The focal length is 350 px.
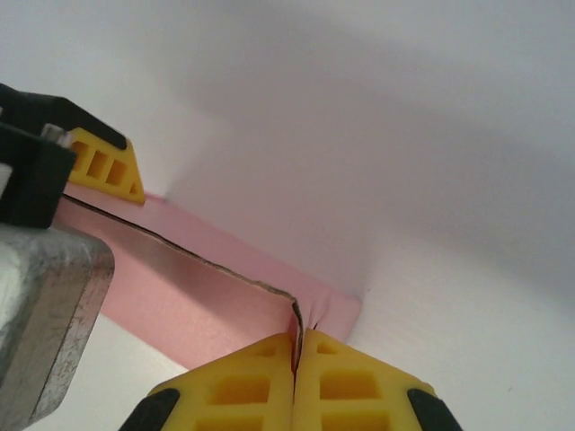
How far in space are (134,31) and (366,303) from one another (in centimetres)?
27.3

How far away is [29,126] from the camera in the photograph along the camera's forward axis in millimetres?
116

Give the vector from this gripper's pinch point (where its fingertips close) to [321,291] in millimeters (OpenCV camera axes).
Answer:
(17, 7, 103)

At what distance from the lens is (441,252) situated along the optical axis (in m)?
0.184

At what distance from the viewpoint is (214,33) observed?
0.255 metres

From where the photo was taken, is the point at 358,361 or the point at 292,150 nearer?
the point at 358,361

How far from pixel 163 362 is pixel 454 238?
0.622ft

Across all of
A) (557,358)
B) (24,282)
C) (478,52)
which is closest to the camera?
(24,282)

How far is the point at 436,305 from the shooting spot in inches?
7.11

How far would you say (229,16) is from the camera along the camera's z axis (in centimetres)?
25.3

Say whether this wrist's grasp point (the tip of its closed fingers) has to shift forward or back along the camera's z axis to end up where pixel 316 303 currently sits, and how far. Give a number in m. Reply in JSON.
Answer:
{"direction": "forward", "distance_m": 0.101}

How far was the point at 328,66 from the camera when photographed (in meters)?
0.221

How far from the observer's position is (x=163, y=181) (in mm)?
248

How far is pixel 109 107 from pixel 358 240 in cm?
22.2

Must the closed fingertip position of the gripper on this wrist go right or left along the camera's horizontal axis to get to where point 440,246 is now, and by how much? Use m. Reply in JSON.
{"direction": "right", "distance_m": 0.079}

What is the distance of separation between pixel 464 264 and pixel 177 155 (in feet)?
0.636

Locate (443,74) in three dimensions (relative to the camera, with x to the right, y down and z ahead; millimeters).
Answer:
(88, -80, 198)

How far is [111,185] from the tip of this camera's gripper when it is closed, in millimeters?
116

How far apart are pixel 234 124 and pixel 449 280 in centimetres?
16.3

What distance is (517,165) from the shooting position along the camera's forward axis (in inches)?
7.02

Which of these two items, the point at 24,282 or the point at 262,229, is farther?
the point at 262,229

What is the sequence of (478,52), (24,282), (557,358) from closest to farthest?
(24,282) < (557,358) < (478,52)

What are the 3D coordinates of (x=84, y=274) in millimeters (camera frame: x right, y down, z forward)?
(-48, 14, 82)

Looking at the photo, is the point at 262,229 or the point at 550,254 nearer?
the point at 550,254

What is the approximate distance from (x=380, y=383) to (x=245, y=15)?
0.841 feet

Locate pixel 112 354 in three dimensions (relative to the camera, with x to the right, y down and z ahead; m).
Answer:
(-0.119, 0.094, 0.234)

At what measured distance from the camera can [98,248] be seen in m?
0.086
